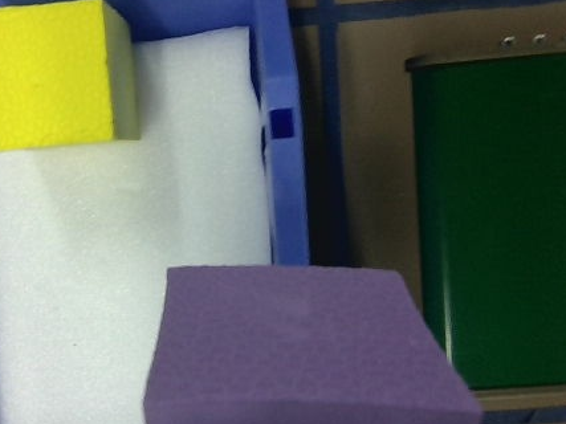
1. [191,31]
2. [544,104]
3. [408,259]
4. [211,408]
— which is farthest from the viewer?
[408,259]

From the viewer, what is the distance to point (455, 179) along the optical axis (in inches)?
11.24

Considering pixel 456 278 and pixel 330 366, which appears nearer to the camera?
pixel 330 366

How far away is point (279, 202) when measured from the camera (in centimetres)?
21.8

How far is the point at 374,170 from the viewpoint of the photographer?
1.152ft

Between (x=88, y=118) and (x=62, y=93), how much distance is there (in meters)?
0.015

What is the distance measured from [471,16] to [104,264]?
24.2 cm

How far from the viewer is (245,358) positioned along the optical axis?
0.375 feet

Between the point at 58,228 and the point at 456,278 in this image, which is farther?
the point at 58,228

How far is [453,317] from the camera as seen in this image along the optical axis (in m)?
0.292

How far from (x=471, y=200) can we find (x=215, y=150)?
0.129 metres

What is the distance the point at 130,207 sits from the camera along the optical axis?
0.325m

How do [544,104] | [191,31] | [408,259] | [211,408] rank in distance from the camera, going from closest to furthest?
[211,408] < [544,104] < [191,31] < [408,259]

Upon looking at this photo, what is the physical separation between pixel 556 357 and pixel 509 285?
41mm

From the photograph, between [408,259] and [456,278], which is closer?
[456,278]

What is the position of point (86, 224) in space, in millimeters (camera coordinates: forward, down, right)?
(325, 7, -106)

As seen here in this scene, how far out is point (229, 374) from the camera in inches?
4.34

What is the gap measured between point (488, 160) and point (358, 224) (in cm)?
9.1

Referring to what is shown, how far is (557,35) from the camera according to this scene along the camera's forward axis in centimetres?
34.5

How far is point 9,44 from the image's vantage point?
0.252 m

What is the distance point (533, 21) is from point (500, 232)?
132 millimetres

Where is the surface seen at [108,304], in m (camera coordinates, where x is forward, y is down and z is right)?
(0.329, 0.050, -0.095)

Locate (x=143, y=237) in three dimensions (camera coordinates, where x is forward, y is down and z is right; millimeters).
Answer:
(326, 14, -75)
